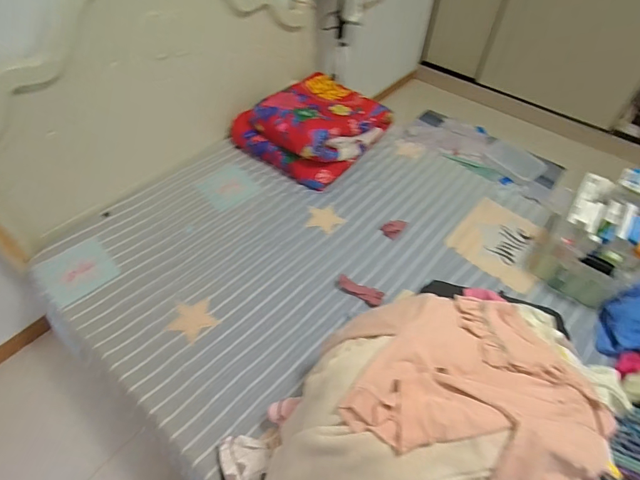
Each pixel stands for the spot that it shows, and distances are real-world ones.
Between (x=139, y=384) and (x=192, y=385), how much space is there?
14.5 cm

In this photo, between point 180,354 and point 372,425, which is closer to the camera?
point 372,425

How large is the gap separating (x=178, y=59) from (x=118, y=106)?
11.43 inches

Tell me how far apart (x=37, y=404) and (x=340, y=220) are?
1.435 metres

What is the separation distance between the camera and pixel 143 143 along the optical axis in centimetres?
147.8

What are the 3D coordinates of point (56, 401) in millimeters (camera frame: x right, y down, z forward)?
(-1079, 659, 1522)

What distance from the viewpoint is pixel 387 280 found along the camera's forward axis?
1298 millimetres

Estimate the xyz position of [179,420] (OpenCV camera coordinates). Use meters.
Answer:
(-0.363, 0.464, 0.961)

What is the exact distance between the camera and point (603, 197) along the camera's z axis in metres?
1.147

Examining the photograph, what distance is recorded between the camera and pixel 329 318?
1.185 m

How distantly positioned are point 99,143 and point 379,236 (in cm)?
108.4

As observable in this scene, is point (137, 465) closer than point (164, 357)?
No

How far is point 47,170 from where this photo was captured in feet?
4.121

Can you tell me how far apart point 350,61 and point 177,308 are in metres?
2.090

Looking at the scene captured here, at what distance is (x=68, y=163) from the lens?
1305 millimetres

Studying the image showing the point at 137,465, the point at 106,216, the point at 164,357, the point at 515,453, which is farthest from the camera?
the point at 106,216

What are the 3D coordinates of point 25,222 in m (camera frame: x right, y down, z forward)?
(-1.001, -0.059, 1.266)

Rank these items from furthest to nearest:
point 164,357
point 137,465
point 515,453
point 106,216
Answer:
point 106,216, point 137,465, point 164,357, point 515,453

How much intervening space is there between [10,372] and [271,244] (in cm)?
118.6

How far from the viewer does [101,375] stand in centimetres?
123.9

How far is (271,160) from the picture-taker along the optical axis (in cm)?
161.4

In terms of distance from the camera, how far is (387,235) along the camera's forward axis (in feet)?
4.600
